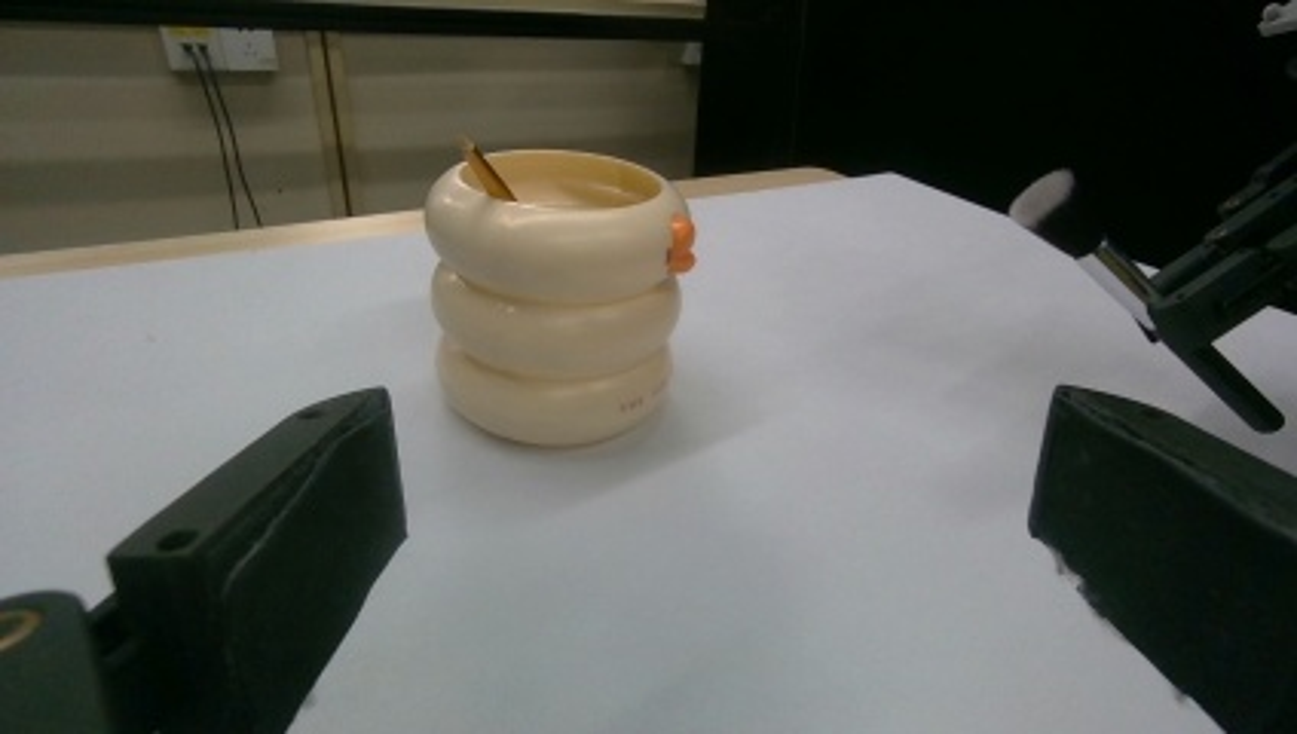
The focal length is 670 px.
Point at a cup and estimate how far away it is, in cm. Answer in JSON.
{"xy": [552, 301], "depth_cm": 23.4}
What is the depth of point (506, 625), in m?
0.202
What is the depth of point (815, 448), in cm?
29.1
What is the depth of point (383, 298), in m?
0.367
